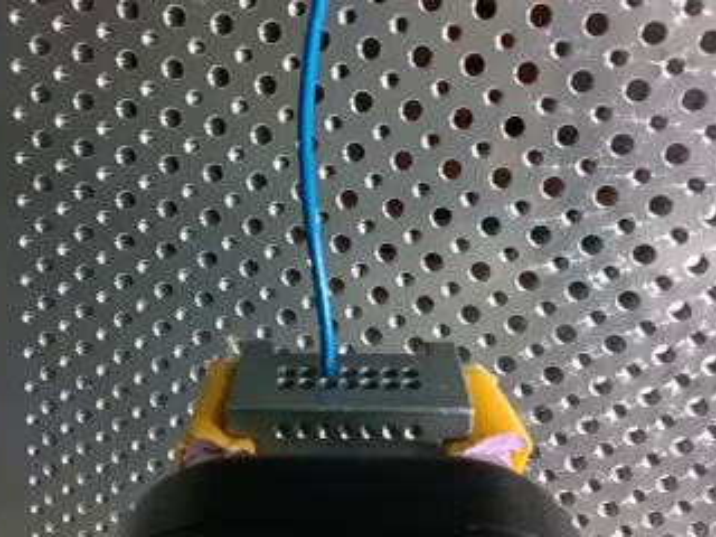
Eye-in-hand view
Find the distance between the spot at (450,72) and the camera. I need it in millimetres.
It's 262 millimetres away.

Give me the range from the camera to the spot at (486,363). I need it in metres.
That's 0.298 metres.

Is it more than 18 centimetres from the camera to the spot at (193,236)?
yes

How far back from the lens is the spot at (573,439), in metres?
I'd say 0.302 metres.

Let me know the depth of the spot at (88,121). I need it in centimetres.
Maybe 29.3 centimetres.

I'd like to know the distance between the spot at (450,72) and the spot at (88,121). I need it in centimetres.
The distance is about 15.7 centimetres.

